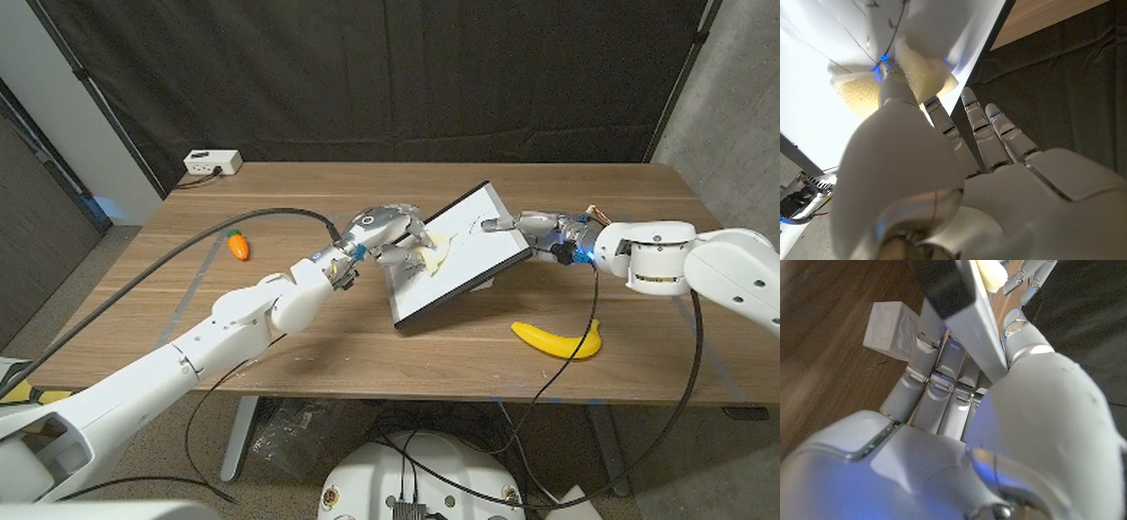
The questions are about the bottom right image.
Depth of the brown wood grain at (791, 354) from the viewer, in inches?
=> About 6.4 in
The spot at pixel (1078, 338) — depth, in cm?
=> About 59.7 cm
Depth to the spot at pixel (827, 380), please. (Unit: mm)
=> About 191 mm
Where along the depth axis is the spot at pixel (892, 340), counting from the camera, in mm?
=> About 188 mm
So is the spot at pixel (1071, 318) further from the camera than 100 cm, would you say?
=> No
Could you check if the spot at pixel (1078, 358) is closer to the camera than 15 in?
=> No
